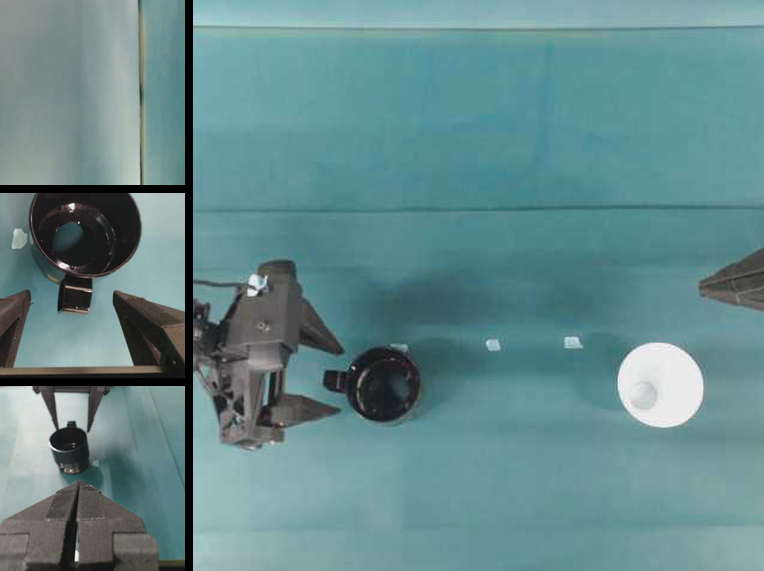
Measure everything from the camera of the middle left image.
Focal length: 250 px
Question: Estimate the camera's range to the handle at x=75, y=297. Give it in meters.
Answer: About 0.149m

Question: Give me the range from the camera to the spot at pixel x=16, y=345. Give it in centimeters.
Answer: About 12.7cm

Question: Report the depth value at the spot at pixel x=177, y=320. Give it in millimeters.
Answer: About 92mm

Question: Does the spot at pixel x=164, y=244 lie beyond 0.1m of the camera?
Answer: Yes

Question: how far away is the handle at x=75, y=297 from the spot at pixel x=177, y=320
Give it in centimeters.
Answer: About 7.1cm

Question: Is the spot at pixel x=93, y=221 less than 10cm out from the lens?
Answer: No

